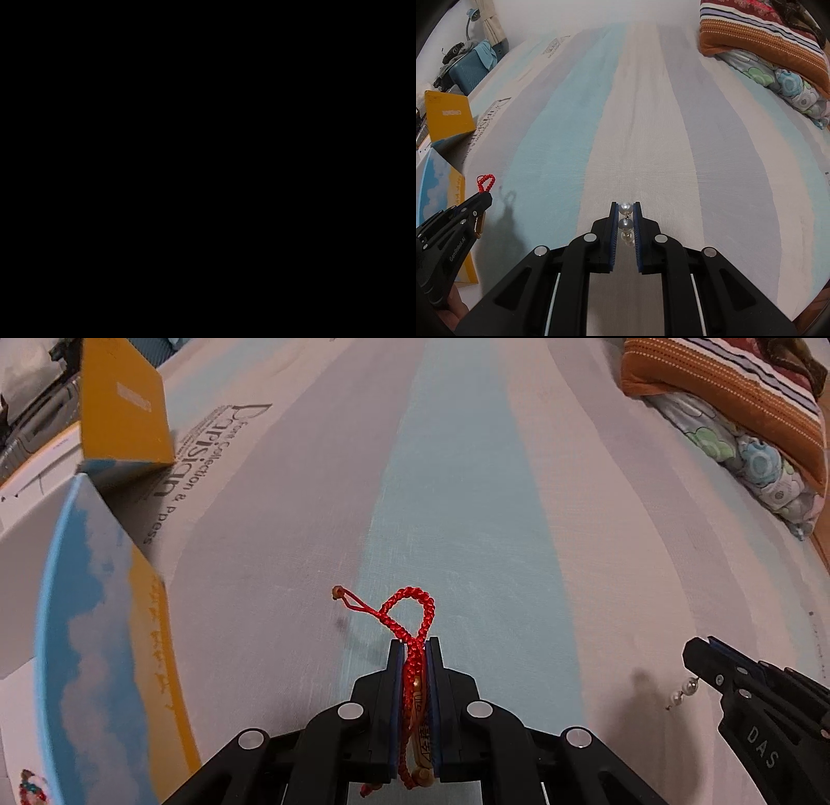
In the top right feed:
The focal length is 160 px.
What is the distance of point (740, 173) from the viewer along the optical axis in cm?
20.4

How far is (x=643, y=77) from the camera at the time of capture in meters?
0.360

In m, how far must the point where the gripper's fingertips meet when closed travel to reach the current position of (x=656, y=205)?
0.066

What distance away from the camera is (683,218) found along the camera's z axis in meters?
0.175

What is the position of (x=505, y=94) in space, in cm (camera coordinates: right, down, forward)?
(-41.5, -25.4, 38.3)

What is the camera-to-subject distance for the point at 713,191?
7.52 inches

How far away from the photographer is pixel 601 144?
23.7 centimetres

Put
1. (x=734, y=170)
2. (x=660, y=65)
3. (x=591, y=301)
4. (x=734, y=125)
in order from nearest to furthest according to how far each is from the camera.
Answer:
(x=591, y=301)
(x=734, y=170)
(x=734, y=125)
(x=660, y=65)

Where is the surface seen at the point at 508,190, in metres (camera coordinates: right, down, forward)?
(-0.184, 0.034, 0.196)

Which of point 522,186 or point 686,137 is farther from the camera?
point 686,137

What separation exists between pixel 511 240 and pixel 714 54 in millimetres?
878

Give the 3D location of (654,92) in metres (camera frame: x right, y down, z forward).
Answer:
(0.061, -0.168, 0.320)

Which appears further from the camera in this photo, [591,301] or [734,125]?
[734,125]

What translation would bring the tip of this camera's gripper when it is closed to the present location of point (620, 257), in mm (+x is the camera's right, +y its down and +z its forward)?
(-8, 60, 25)

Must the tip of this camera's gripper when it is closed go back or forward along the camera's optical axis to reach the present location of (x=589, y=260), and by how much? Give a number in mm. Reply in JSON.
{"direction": "back", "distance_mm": 65}

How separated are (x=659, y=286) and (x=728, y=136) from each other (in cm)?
26.2

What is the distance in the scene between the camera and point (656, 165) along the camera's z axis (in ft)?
0.702

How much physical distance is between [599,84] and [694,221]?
0.350 metres

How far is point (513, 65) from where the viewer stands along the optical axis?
52.9 centimetres

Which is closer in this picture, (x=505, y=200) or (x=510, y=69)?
(x=505, y=200)

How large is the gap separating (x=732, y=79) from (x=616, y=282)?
0.624m

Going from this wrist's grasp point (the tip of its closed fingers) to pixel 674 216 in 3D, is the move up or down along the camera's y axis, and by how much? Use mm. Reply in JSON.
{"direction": "down", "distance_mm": 20}

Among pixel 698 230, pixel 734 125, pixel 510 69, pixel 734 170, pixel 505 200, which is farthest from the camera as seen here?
pixel 510 69

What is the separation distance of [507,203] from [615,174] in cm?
17.0

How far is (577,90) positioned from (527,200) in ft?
0.897

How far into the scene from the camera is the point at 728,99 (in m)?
0.319

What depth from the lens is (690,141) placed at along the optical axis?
0.780 feet
